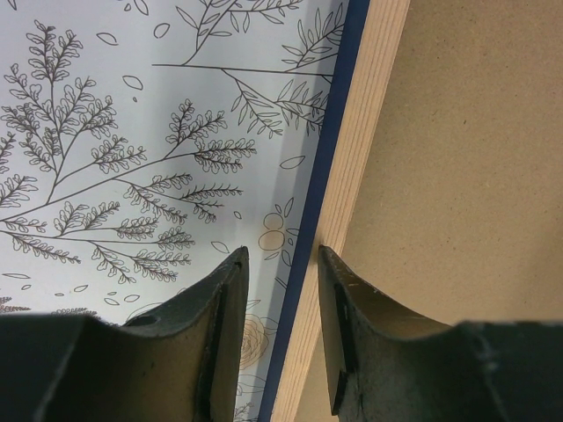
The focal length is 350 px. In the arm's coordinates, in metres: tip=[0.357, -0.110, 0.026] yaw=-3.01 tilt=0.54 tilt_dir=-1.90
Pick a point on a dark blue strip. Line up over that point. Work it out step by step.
Dark blue strip: pixel (356, 13)
Spot straight below the gripper: (273, 239)
Error right in the picture ≈ 0.032 m
Error up in the picture ≈ 0.095 m
Picture right, in the arm's axes = (cos(yaw), sin(yaw)) = (cos(-3.01), sin(-3.01)) = (-0.991, -0.131)
Picture up, in the arm's axes = (-sin(yaw), cos(yaw)) = (0.131, -0.991)
Move = error right × picture right + error up × picture up = 0.032 × (-0.991, -0.131) + 0.095 × (0.131, -0.991) = (-0.019, -0.098) m
Target = tip + move = (0.357, -0.110) + (-0.019, -0.098) = (0.338, -0.208) m
Distance to move = √((-0.019)² + (-0.098)²) = 0.100 m
Lined up before moving (within 0.02 m)? 0.100 ≥ 0.02, so no
